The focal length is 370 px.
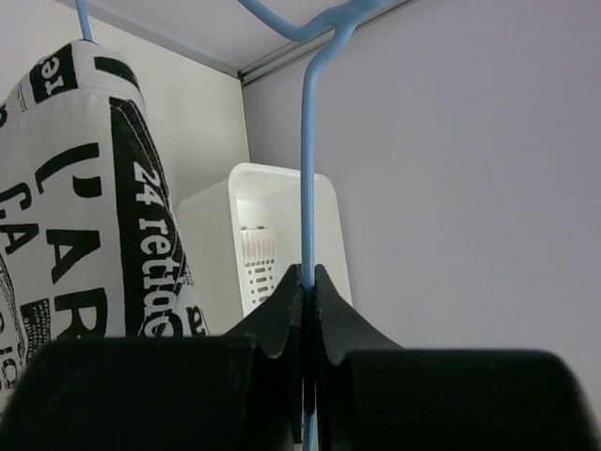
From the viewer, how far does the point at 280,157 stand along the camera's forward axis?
79.9 cm

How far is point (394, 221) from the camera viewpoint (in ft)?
2.149

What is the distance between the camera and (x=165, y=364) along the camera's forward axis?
0.109 feet

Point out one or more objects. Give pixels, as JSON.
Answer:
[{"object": "blue hanger", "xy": [307, 169]}]

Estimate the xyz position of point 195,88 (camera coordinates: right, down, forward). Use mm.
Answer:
(-197, -255, 688)

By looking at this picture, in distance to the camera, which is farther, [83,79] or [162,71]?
[162,71]

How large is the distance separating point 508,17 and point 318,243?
1.551ft

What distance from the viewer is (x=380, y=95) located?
66.4 centimetres

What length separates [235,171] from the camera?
49.8 cm

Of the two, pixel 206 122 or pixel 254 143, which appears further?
pixel 254 143

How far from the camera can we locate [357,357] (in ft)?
0.109

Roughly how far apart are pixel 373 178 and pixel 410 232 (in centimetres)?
11.9

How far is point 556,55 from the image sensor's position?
0.510 metres

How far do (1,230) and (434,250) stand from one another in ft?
1.896

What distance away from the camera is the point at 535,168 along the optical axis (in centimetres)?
52.8

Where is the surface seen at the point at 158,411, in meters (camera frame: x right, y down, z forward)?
(-0.012, 0.016, 0.031)

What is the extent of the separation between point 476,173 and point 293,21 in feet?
1.389
